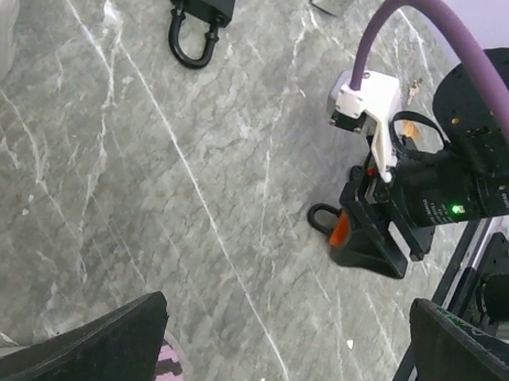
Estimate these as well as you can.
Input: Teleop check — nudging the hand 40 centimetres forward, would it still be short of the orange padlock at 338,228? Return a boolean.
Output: False
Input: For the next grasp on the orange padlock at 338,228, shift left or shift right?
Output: Right
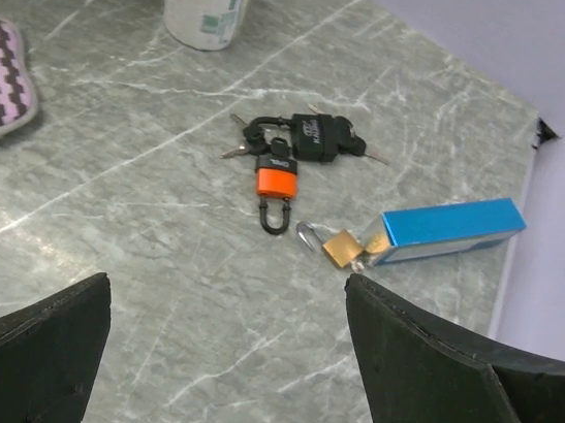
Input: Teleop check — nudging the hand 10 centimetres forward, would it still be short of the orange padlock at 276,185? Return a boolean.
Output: True
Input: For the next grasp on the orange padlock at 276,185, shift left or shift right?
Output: Right
